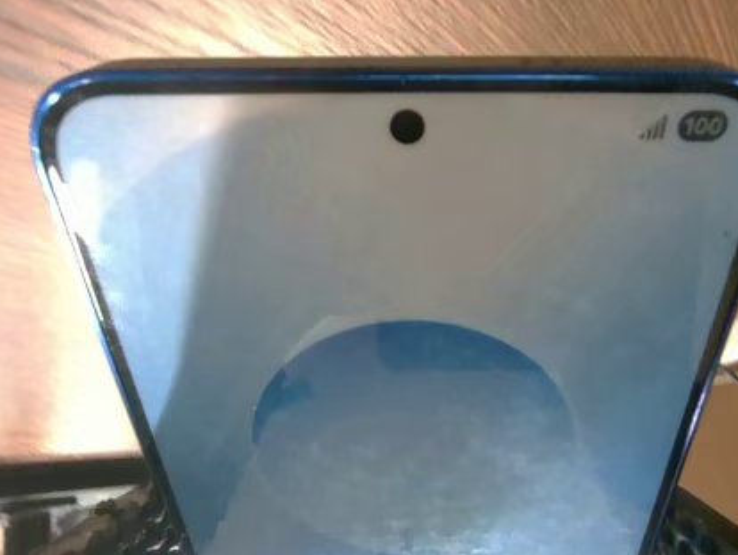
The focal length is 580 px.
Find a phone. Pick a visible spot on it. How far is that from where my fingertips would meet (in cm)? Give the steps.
Where the fingertips would meet: at (422, 513), depth: about 9.5 cm
Phone: at (414, 252), depth: about 6.7 cm
Ahead = object depth - fingertip depth = 6.7 - 9.5 = -2.8 cm
Right of the fingertips: about -0.1 cm
Down from the fingertips: about -4.0 cm
Straight-line distance = sqrt(ahead^2 + right^2 + down^2) = sqrt((-2.8)^2 + (-0.1)^2 + (-4.0)^2) = 4.9 cm
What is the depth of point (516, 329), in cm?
7.2
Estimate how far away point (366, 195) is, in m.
0.064
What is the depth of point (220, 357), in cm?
7.3
